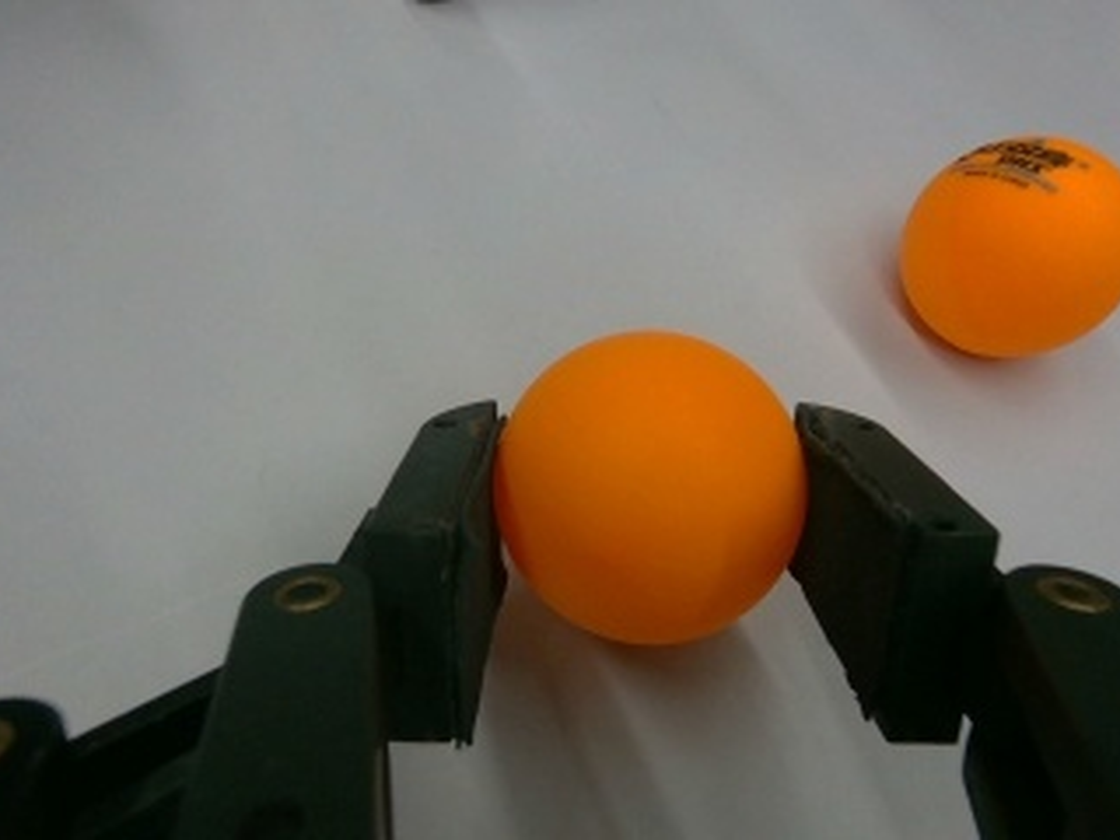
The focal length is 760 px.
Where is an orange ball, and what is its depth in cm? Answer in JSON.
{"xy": [649, 481], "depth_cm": 7.1}
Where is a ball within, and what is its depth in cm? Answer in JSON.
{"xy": [1023, 229], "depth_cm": 12.4}
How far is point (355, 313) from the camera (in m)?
0.136
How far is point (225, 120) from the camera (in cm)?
15.4
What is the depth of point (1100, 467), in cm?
14.3
